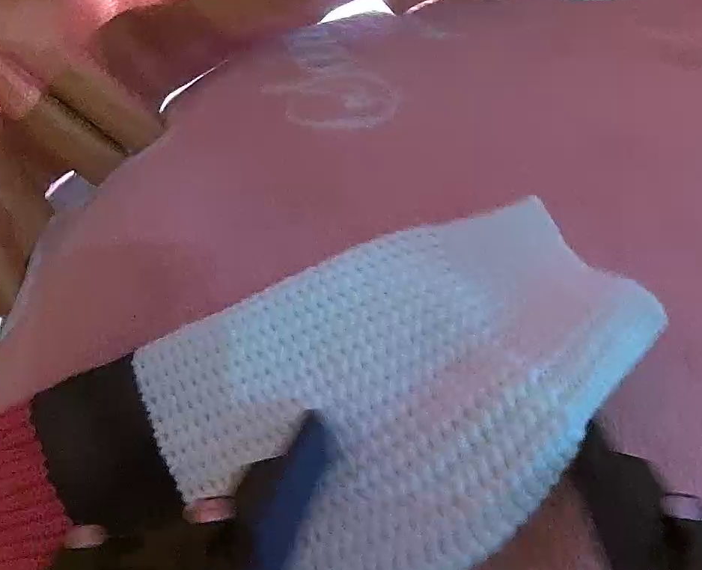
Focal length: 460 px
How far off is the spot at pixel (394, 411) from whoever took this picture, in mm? approx. 113 mm
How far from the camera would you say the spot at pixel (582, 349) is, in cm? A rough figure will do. approx. 10 cm
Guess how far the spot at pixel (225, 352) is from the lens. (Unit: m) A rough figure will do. approx. 0.13 m
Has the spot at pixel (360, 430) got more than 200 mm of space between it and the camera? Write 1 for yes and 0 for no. 0
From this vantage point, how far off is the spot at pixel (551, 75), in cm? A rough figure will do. approx. 17 cm
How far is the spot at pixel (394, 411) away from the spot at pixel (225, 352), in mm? approx. 50 mm
